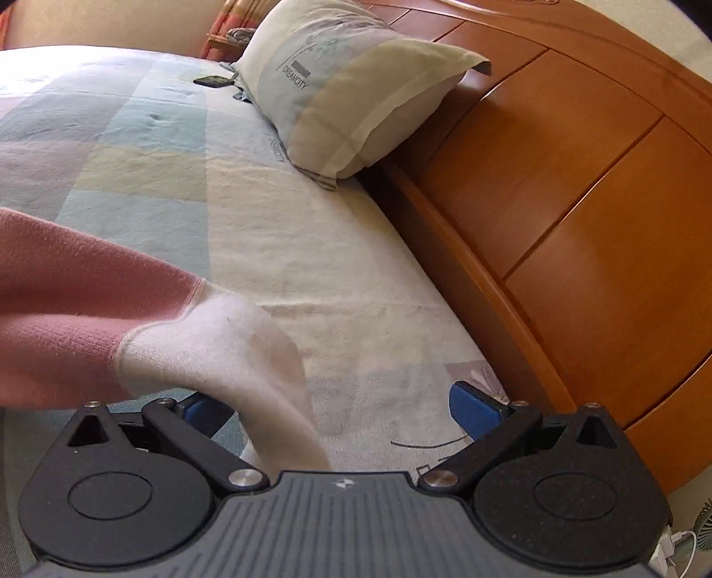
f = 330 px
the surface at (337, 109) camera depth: 0.477 metres
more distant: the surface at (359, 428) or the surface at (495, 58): the surface at (495, 58)
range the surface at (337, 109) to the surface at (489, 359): 0.449 metres
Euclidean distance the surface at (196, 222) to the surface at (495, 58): 0.619 metres
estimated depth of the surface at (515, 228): 0.416 metres
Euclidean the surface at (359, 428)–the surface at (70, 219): 0.337 metres
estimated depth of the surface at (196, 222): 0.327 metres
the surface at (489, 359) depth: 0.413 metres
